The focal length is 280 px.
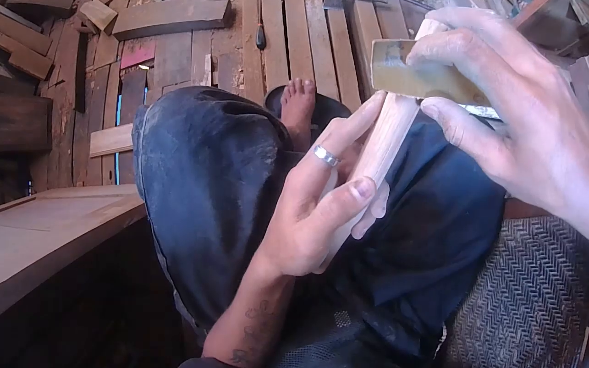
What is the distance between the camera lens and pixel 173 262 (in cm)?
30.5

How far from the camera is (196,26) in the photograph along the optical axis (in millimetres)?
1037

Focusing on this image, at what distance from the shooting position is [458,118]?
14.7 centimetres

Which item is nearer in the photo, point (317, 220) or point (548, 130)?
point (548, 130)

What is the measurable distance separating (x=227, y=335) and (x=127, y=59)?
4.192ft

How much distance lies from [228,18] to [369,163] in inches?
43.82

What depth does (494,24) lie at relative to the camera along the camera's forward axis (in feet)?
0.366

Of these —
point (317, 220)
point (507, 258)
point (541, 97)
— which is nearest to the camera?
point (541, 97)

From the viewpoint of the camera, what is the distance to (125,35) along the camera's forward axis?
1038 millimetres

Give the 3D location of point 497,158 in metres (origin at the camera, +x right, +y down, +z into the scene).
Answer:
(0.118, -0.015, 0.134)

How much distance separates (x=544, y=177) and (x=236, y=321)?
1.001 ft

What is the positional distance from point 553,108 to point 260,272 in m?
0.248

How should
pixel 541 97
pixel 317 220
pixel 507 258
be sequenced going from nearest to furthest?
pixel 541 97, pixel 317 220, pixel 507 258

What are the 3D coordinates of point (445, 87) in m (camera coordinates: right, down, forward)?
(0.101, -0.065, 0.163)

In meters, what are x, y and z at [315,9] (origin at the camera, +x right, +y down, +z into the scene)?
(0.060, -0.666, 0.930)

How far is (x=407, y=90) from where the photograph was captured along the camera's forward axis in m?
0.165

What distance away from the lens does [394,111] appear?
0.593ft

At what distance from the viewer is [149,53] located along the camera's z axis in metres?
1.052

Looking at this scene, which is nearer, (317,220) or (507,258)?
(317,220)

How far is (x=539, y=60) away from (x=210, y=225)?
0.990 ft

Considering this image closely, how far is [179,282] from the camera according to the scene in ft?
1.041

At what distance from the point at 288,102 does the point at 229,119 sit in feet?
1.712
